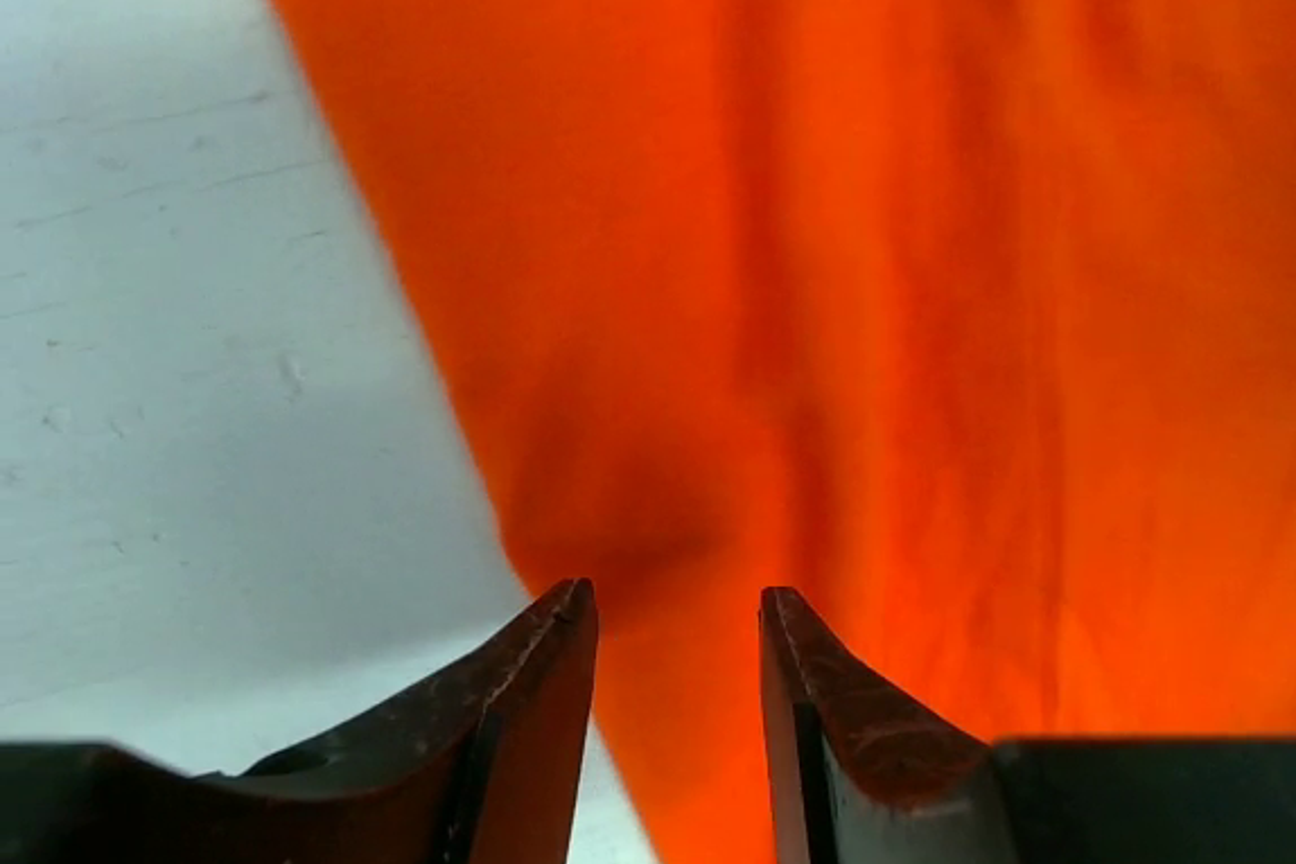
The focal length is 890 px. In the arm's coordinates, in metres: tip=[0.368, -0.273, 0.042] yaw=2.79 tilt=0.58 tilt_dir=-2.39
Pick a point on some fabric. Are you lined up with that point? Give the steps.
Fabric: at (944, 294)
Going straight down, the gripper lands at: (646, 554)
Offset right in the image ≈ 0.057 m
Offset up in the image ≈ 0.046 m
Image right, in the arm's axes = (cos(yaw), sin(yaw)) = (cos(2.79), sin(2.79)) = (-0.939, 0.344)
Image up, in the arm's axes = (-sin(yaw), cos(yaw)) = (-0.344, -0.939)
Move = offset right × image right + offset up × image up = 0.057 × (-0.939, 0.344) + 0.046 × (-0.344, -0.939) = (-0.069, -0.024) m
Target = tip + move = (0.368, -0.273) + (-0.069, -0.024) = (0.299, -0.297) m
Length of the move = √((-0.069)² + (-0.024)²) = 0.073 m
Lined up (within 0.02 m)? 0.073 ≥ 0.02, so no
